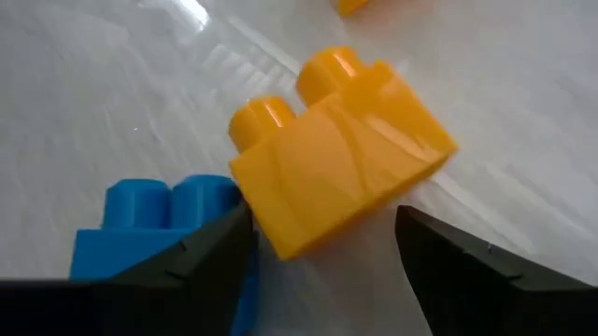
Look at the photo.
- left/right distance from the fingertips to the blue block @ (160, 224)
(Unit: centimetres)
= left 6.2
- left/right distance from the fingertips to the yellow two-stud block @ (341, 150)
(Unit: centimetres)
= right 0.3
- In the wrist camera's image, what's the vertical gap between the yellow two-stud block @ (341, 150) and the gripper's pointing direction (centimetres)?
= up 2.6
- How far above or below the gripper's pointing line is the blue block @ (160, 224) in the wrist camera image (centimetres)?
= down 0.4
